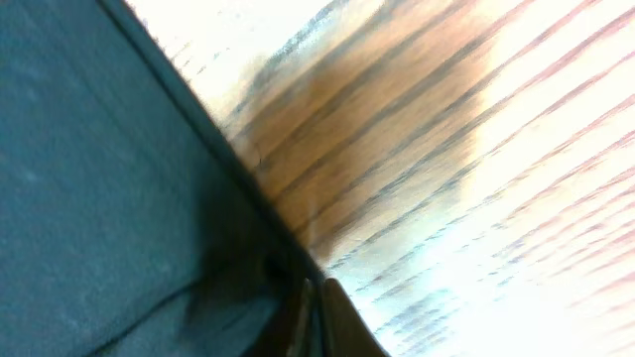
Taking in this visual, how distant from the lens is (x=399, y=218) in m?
0.10

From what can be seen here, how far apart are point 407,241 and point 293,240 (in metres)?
0.04

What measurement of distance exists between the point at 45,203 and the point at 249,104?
0.245 feet

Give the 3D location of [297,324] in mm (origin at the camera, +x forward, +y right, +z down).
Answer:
(65, -4, 30)

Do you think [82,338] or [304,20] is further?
[82,338]

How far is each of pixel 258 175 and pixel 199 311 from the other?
5.5 cm

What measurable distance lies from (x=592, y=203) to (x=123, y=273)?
154 mm

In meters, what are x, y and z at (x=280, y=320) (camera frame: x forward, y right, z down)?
(0.066, -0.007, 0.029)

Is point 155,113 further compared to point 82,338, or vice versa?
point 82,338

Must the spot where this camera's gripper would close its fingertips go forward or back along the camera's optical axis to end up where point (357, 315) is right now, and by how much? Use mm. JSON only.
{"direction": "back", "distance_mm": 26}

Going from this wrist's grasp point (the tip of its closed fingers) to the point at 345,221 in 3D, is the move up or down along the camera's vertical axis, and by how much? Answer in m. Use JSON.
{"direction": "up", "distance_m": 0.021}

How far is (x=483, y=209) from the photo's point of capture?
0.329 feet

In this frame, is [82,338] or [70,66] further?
[82,338]

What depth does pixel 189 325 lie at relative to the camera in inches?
4.51

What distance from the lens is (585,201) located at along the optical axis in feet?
0.32

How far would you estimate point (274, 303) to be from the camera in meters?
0.11

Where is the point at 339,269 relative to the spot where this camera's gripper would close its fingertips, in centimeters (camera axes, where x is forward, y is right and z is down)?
(1.3, 0.9, -0.4)

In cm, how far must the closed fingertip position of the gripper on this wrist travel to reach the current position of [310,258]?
1.4

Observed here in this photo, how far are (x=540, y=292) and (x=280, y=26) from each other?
0.12m

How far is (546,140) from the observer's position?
9.4 centimetres

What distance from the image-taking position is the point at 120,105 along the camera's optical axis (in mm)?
94

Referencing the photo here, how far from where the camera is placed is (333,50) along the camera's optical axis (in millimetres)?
89

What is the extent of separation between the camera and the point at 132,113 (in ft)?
0.31

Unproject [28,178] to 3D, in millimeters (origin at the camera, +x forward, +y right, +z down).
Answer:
(100, -90, 0)

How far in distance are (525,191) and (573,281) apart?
0.125ft
